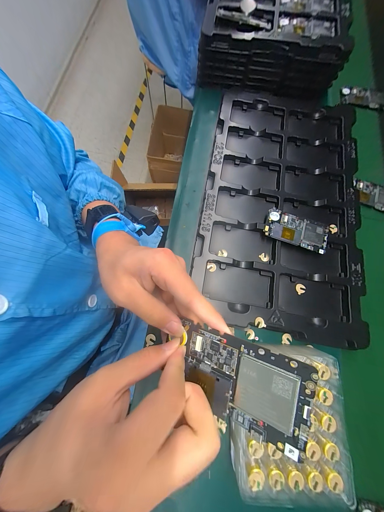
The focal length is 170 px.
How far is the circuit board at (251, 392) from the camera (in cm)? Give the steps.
Endpoints: (184, 322), (301, 462)
Physical span ≈ 15.0 cm
Apparent span = √((301 − 184)² + (462 − 322)²) = 182 px
Depth = focal length × physical span / apparent span = 170 × 15.0 / 182 = 14.0 cm
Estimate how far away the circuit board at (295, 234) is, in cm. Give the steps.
Endpoints: (265, 220), (327, 241)
Physical span ≈ 13.5 cm
Apparent span = √((327 − 265)² + (241 − 220)²) = 65 px
Depth = focal length × physical span / apparent span = 170 × 13.5 / 65 = 35.3 cm
